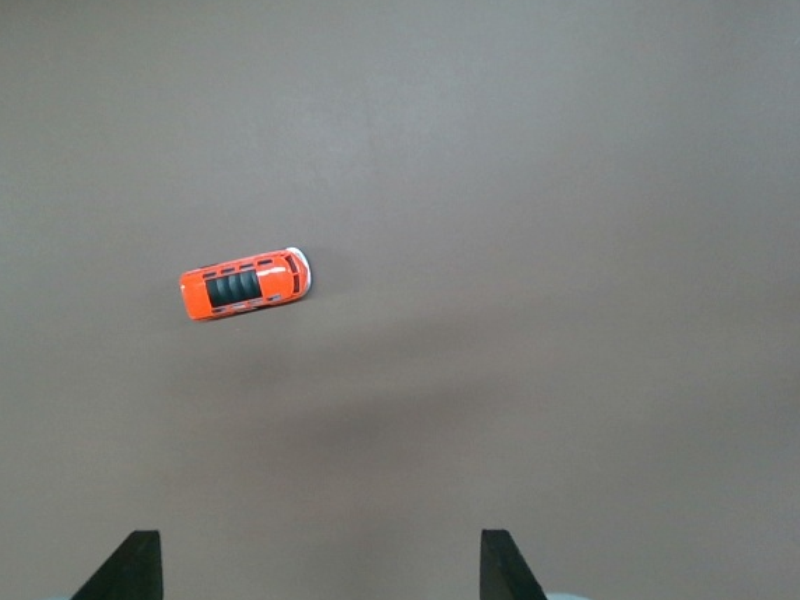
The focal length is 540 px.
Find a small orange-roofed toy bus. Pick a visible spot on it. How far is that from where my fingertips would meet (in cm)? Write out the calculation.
Where the fingertips would meet: at (322, 539), depth ≈ 16.4 cm
Small orange-roofed toy bus: at (273, 279), depth ≈ 51.8 cm
Forward = object depth - fingertip depth = 51.8 - 16.4 = 35.4 cm
Right of the fingertips ≈ -6.9 cm
Down from the fingertips ≈ -11.5 cm
Distance = √(forward² + right² + down²) = √(35.4² + (-6.9)² + (-11.5)²) = 37.9 cm
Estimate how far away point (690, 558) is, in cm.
62.0
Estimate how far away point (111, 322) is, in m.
0.578
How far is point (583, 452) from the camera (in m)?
0.597
